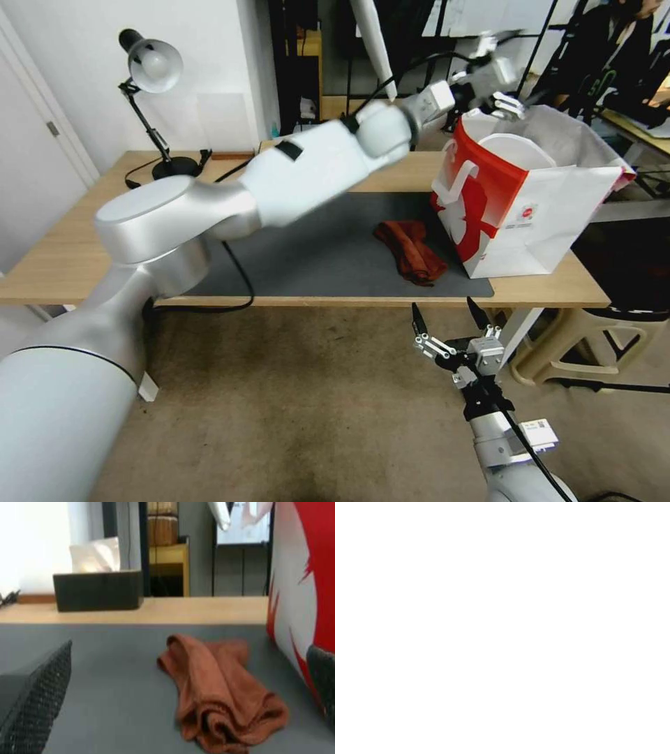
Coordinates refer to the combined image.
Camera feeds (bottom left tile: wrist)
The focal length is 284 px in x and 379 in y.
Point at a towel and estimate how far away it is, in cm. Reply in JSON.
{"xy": [218, 692], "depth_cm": 28.0}
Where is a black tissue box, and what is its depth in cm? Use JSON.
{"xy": [97, 591], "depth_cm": 76.4}
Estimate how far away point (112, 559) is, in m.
0.777
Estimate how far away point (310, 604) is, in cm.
32.9
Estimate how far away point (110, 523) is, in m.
1.024
